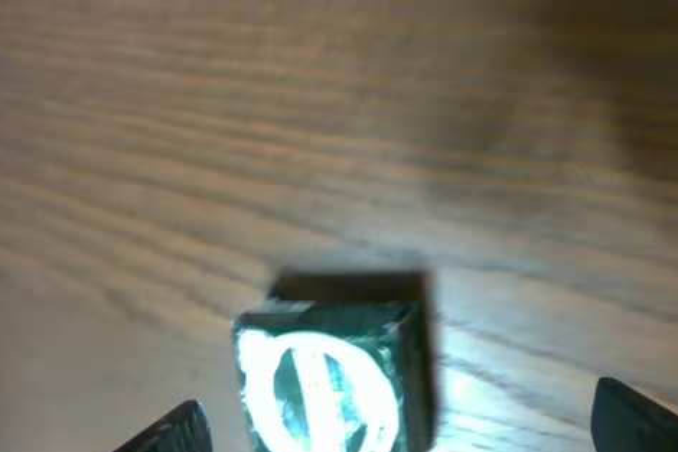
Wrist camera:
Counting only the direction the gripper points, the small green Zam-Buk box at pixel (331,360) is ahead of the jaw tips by 51 mm.
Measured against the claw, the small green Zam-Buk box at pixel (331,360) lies left.
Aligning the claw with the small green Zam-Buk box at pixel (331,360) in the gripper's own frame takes 18 mm left and 21 mm down.
